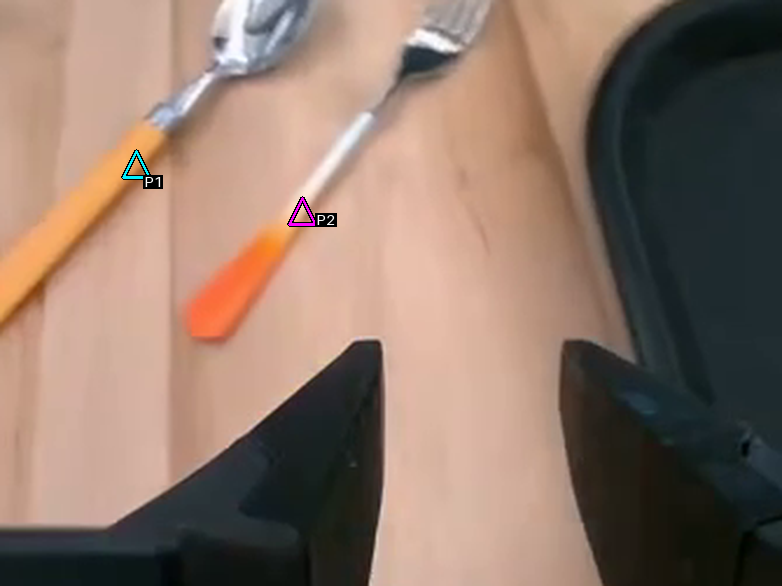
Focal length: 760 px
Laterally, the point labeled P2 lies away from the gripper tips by 0.048 meters left.
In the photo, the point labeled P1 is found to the left of the gripper.
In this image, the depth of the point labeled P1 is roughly 0.267 meters.
